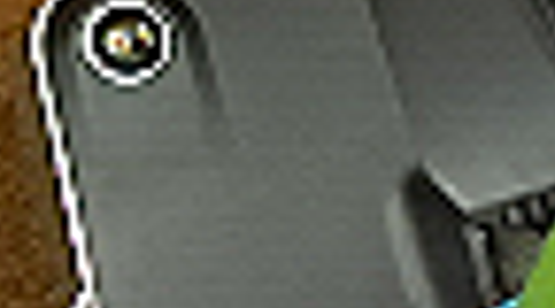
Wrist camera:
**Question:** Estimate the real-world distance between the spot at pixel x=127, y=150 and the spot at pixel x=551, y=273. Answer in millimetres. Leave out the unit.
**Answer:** 359

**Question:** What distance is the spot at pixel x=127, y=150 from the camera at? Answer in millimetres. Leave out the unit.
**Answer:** 455

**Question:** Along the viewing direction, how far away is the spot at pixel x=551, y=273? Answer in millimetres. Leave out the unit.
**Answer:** 126

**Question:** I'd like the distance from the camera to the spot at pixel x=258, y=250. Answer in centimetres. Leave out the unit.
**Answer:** 45.6

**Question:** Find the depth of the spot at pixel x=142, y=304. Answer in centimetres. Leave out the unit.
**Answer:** 44.2

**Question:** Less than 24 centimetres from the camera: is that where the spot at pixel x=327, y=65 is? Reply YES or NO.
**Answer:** NO

